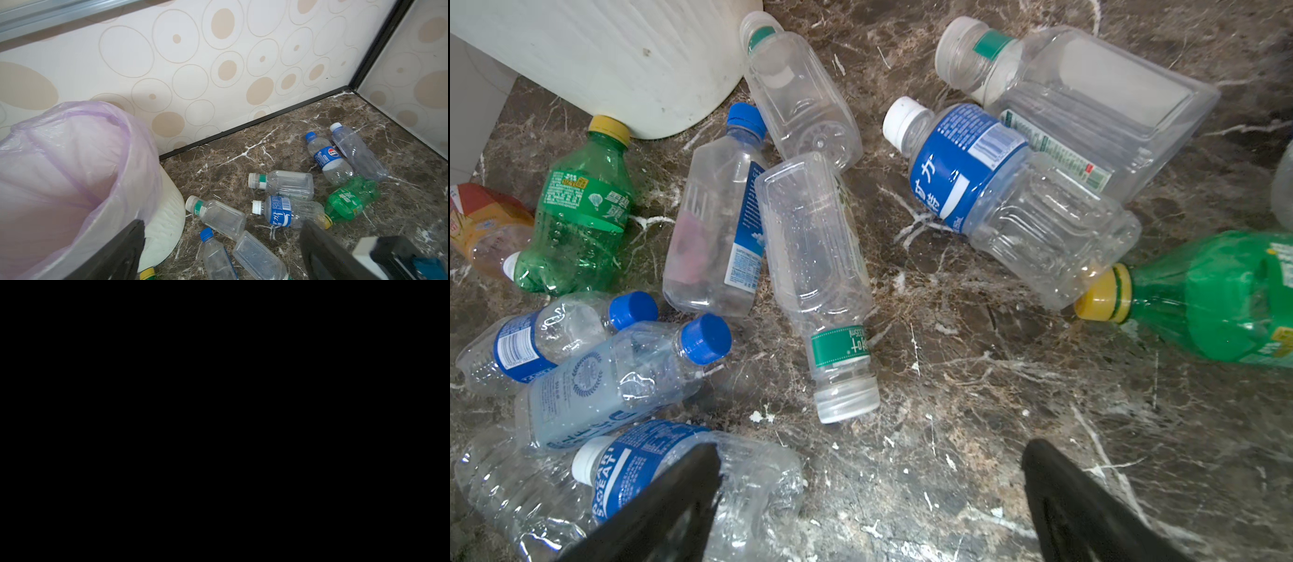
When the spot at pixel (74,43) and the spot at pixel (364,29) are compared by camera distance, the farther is the spot at pixel (364,29).
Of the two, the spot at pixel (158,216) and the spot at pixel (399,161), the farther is the spot at pixel (399,161).
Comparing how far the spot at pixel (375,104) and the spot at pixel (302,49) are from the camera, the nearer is the spot at pixel (302,49).
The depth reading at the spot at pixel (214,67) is 438 mm.
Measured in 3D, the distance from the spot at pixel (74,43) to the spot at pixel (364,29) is 789 mm.
